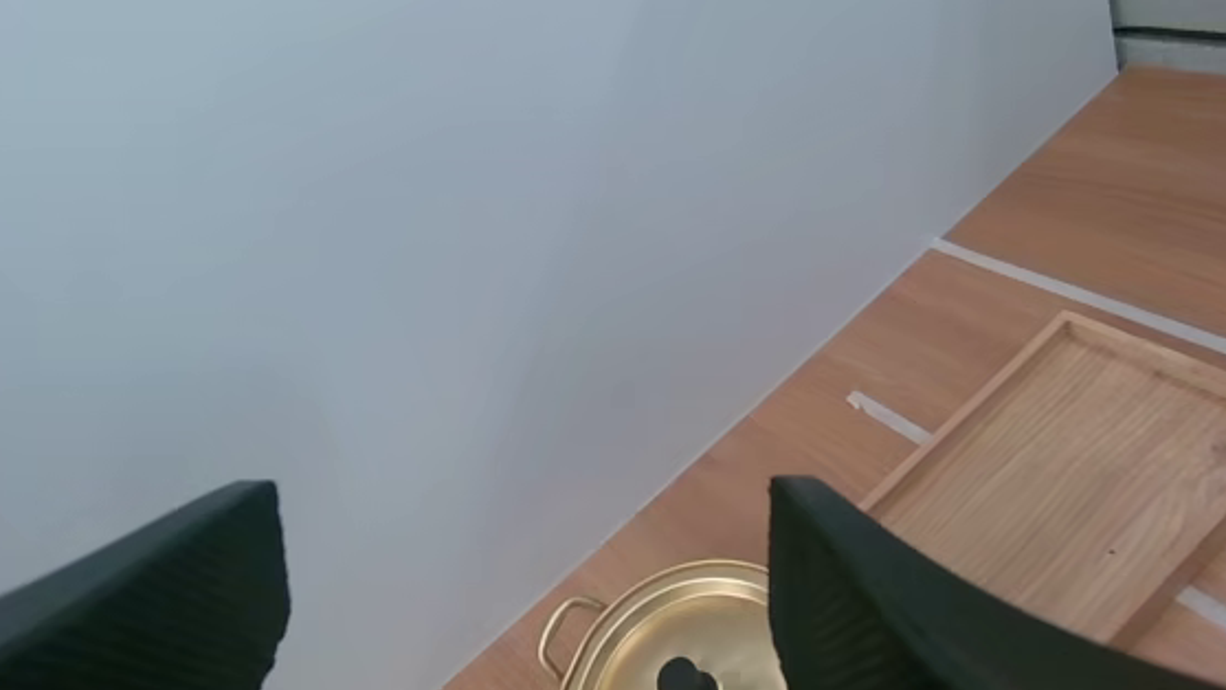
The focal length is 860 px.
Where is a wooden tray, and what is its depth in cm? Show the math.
Location: (1086, 484)
Edges: (998, 376), (1199, 566)
Apparent span = √((1199 − 998)² + (566 − 376)²) = 277 px
True span ≈ 16.5 cm
Distance = focal length × true span / apparent span = 860 × 16.5 / 277 = 51.2 cm
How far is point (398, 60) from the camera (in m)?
0.461
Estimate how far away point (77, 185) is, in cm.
40.6
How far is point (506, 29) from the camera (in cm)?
48.5
